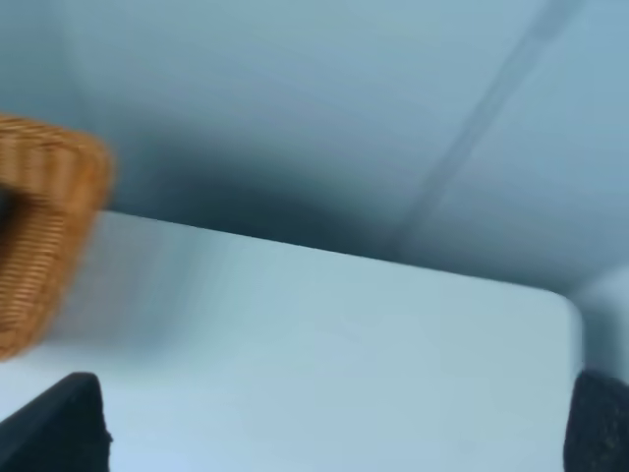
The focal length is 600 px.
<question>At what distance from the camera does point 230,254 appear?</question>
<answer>approx. 576 mm</answer>
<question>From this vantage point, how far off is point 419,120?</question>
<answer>approx. 488 mm</answer>
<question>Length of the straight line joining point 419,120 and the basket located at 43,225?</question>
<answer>approx. 353 mm</answer>
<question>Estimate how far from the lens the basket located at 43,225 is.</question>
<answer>approx. 558 mm</answer>
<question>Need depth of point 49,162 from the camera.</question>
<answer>approx. 529 mm</answer>
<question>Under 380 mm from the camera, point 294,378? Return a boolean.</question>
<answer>false</answer>
